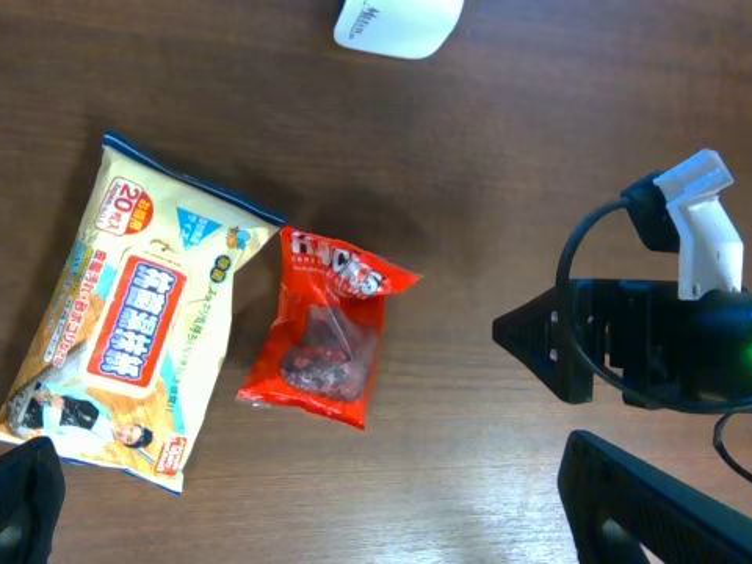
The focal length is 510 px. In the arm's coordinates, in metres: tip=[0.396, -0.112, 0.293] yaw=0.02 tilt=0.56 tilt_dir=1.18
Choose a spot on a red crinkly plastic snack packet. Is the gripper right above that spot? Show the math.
Red crinkly plastic snack packet: at (315, 367)
Where the gripper would land: (218, 348)
Gap right in the image ≈ 0.066 m
Gap up in the image ≈ -0.012 m
Image right, in the arm's axes = (cos(yaw), sin(yaw)) = (cos(0.02), sin(0.02)) = (1.000, 0.020)
Image up, in the arm's axes = (-sin(yaw), cos(yaw)) = (-0.020, 1.000)
Move = gap right × image right + gap up × image up = 0.066 × (1.000, 0.020) + (-0.012) × (-0.020, 1.000) = (0.066, -0.011) m
Goal = tip + move = (0.396, -0.112) + (0.066, -0.011) = (0.462, -0.123) m
Distance to move = √(0.066² + (-0.011)²) = 0.067 m
Lined up (within 0.02 m)? 0.067 ≥ 0.02, so no
